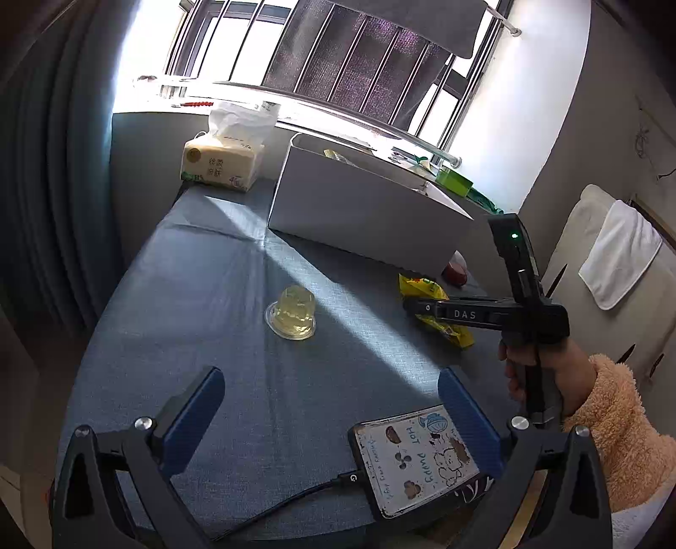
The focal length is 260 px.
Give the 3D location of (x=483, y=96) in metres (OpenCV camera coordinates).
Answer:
(0.681, -0.886, 0.765)

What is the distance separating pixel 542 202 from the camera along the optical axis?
63.8 cm

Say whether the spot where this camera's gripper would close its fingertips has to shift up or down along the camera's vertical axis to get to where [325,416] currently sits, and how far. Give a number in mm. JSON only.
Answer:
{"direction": "down", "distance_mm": 55}

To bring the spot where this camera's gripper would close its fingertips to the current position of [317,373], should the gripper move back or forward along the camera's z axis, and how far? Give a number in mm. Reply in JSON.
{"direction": "forward", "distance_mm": 70}

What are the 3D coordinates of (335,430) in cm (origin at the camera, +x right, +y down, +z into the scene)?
(0.2, 9.8, 16.7)

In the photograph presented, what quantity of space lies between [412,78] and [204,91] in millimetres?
808

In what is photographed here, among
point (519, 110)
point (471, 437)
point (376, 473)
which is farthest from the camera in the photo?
point (519, 110)

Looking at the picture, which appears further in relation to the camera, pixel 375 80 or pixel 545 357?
pixel 375 80

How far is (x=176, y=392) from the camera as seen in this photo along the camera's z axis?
143 mm

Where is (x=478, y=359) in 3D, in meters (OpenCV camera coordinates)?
(0.187, 0.086, 0.290)

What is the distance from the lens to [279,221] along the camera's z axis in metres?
0.34

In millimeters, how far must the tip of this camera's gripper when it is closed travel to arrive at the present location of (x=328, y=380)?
77

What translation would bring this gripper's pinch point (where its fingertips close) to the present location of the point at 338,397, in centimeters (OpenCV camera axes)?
(0.5, 4.6, 5.9)

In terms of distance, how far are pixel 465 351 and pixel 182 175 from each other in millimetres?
522

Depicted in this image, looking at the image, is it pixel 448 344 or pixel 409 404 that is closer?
pixel 409 404

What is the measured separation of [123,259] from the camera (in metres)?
0.54

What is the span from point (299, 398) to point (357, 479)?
7.2 centimetres

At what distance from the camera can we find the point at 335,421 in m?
0.17

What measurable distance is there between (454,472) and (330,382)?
0.418 feet

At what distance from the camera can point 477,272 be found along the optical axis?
800 millimetres

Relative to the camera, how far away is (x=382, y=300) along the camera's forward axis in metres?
0.31

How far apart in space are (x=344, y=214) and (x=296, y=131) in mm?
273

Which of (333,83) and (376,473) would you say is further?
(333,83)

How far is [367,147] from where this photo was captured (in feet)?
1.96

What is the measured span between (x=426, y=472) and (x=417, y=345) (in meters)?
0.14

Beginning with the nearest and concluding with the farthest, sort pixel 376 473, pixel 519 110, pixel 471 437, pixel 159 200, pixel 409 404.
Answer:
pixel 471 437, pixel 376 473, pixel 409 404, pixel 159 200, pixel 519 110

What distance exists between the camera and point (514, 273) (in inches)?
6.88
